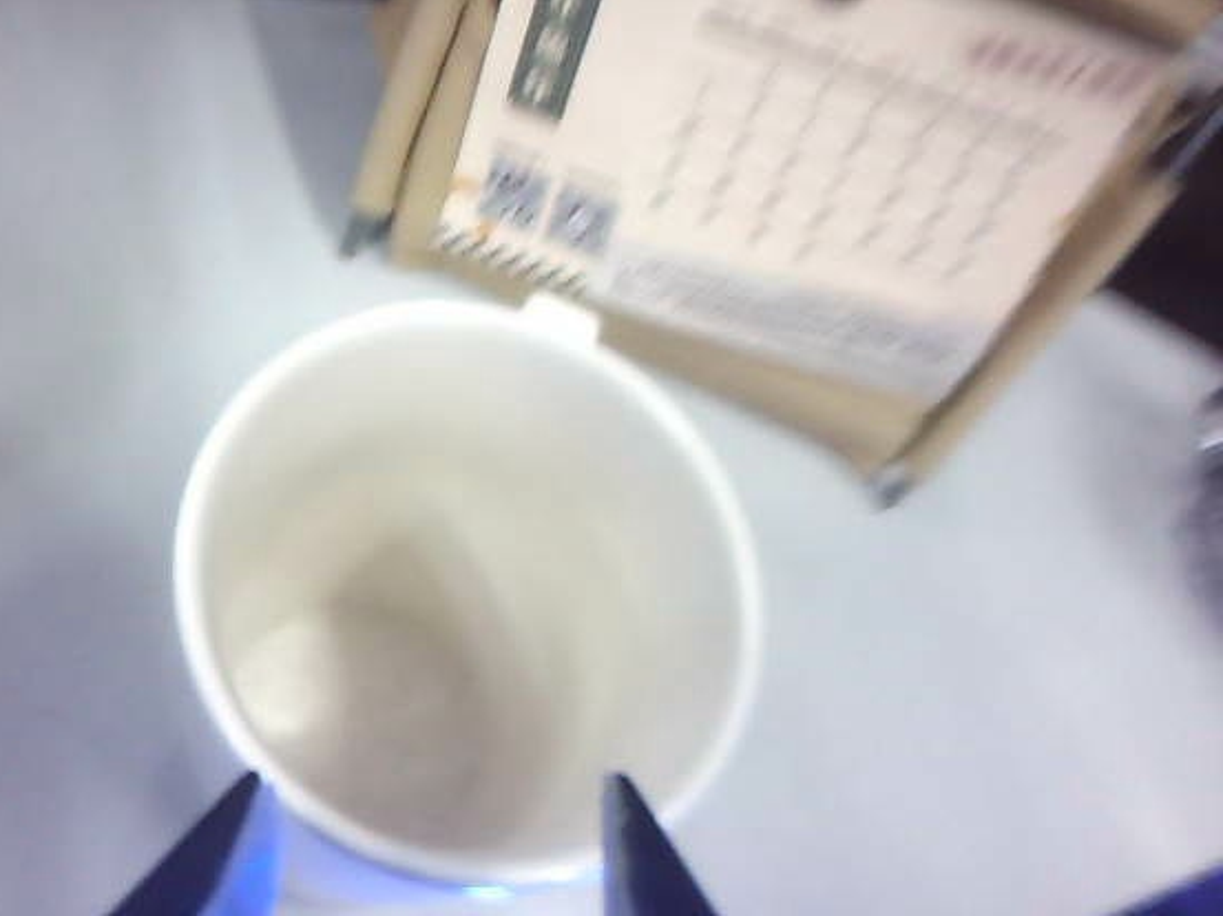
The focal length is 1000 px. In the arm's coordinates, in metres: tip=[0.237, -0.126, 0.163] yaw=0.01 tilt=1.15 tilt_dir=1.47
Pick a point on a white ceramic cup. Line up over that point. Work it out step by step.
White ceramic cup: pixel (467, 596)
Going straight down, the gripper lands at: (392, 848)
Offset right in the picture ~ 0.022 m
Offset up in the picture ~ 0.070 m
Picture right, in the arm's axes = (cos(yaw), sin(yaw)) = (cos(0.01), sin(0.01)) = (1.000, 0.010)
Picture up, in the arm's axes = (-sin(yaw), cos(yaw)) = (-0.010, 1.000)
Move = offset right * picture right + offset up * picture up = 0.022 * (1.000, 0.010) + 0.070 * (-0.010, 1.000) = (0.021, 0.070) m
Goal = tip + move = (0.237, -0.126) + (0.021, 0.070) = (0.258, -0.056) m
Distance to move = sqrt(0.021**2 + 0.070**2) = 0.073 m
Lined up to begin with (within 0.02 m)? 0.073 >= 0.02, so no
